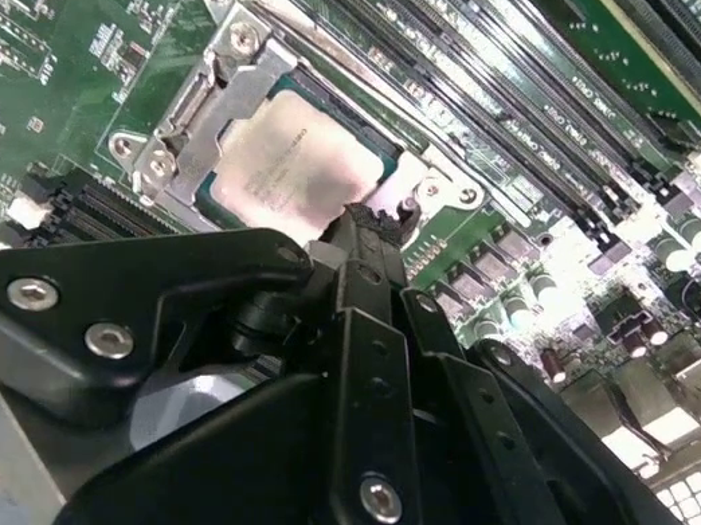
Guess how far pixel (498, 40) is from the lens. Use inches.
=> 5.7 inches
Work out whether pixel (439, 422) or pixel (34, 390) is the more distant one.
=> Pixel (439, 422)
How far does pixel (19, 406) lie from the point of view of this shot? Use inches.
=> 2.6 inches
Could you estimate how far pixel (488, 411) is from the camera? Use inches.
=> 3.5 inches
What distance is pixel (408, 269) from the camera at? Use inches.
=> 7.3 inches
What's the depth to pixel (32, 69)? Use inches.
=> 6.0 inches
